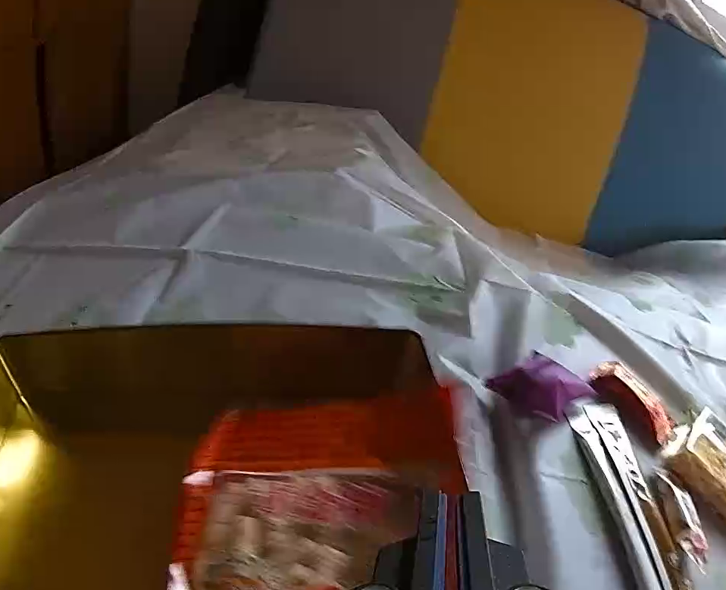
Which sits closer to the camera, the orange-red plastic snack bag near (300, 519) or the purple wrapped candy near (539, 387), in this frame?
The orange-red plastic snack bag, by the look of it.

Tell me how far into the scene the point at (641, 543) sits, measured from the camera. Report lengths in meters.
0.202 meters.

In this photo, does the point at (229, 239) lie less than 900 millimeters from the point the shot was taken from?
yes

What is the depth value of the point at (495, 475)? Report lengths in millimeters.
Roughly 248 millimeters from the viewpoint.

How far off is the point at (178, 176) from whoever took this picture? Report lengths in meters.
Somewhere near 0.497 meters.

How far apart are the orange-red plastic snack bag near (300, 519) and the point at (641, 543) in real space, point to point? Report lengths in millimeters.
Estimated: 192 millimeters.

